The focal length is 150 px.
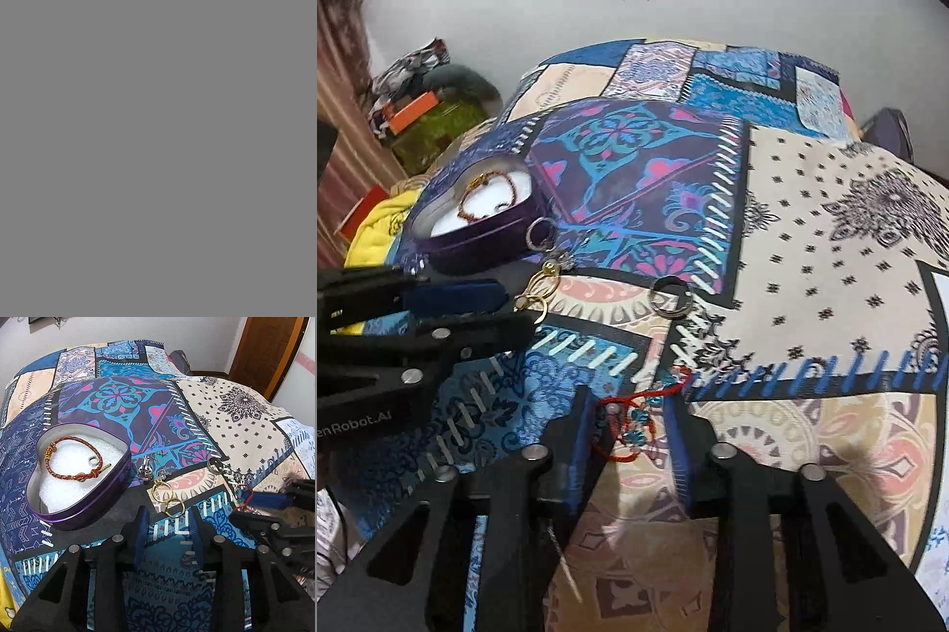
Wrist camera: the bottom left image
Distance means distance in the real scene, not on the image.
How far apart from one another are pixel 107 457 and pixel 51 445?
65 millimetres

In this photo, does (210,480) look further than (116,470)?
Yes

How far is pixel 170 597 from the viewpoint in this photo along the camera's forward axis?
0.08 metres

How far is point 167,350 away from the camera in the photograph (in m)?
1.16

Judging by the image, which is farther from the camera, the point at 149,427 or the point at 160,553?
the point at 149,427

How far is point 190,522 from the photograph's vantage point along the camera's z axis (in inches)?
4.37

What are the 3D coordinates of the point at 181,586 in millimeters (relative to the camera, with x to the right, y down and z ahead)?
(16, 83, 86)

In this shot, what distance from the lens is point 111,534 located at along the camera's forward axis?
0.11 meters

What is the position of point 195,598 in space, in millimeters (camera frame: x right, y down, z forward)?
(25, 92, 79)

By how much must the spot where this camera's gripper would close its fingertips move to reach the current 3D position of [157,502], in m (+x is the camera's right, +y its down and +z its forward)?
(-0.011, -0.008, 0.004)

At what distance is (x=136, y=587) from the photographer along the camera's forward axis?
0.08 meters

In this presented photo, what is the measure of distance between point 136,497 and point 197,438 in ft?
0.37

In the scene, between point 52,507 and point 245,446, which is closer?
point 52,507

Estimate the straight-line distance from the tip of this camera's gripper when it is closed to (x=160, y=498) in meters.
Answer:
0.01

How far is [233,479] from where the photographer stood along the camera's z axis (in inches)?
6.38

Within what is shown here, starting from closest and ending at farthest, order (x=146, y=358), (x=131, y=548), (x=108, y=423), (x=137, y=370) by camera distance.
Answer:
(x=131, y=548) < (x=108, y=423) < (x=137, y=370) < (x=146, y=358)

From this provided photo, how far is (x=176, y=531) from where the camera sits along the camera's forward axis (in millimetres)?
119

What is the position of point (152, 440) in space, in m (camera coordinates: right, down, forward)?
(-0.007, -0.041, 0.176)

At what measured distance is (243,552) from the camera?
0.205 ft

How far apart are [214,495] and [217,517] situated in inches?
0.90

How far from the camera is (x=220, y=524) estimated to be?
4.91 inches

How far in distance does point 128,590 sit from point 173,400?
0.787 ft

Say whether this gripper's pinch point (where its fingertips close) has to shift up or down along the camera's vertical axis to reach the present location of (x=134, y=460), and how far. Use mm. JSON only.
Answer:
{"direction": "up", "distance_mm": 49}

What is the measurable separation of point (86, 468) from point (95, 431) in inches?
1.63

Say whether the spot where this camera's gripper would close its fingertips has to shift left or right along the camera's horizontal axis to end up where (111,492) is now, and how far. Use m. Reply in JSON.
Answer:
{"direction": "left", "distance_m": 0.049}

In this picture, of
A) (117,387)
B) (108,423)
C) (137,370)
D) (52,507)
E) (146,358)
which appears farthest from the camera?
(146,358)

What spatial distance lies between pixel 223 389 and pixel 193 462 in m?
0.20
